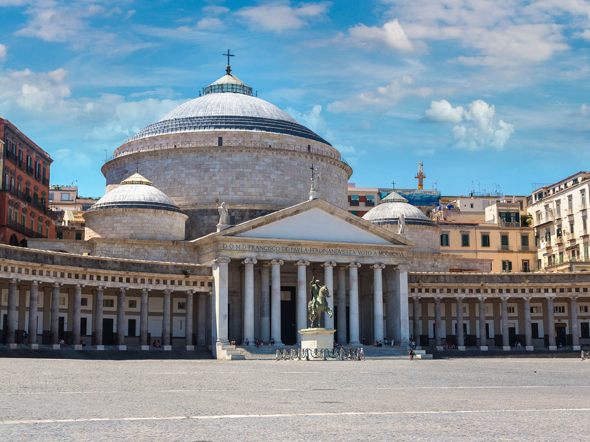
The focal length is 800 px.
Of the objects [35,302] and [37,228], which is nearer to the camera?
[35,302]

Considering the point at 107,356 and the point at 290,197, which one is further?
the point at 290,197

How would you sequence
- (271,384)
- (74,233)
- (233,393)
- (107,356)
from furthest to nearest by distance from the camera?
(74,233) > (107,356) > (271,384) > (233,393)

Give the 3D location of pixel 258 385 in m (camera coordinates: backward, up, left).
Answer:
(-25.94, -5.38, 1.18)

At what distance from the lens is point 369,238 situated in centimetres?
6258

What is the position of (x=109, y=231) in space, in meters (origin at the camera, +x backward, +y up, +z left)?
(-63.57, -0.87, 14.81)

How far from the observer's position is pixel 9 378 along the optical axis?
1070 inches

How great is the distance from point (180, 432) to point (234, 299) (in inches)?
1935

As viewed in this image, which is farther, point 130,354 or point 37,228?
point 37,228

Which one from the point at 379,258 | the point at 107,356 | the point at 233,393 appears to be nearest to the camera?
the point at 233,393

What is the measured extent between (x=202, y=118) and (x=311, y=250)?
18.7 metres

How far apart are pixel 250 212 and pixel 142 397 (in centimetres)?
4735

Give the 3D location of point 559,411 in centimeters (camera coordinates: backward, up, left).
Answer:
(-1795, -429, -597)

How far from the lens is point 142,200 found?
2493 inches

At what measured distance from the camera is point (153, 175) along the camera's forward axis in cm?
7104

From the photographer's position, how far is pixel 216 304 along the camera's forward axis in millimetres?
58016

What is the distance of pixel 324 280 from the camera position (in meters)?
64.9

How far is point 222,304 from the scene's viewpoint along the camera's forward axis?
2274 inches

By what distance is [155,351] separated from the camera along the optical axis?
55183 mm

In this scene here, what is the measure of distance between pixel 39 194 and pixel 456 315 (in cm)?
3939

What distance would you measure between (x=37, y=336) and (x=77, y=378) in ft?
93.7

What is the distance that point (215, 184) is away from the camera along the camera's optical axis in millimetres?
68894

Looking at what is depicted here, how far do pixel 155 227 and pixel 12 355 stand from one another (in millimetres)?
19758
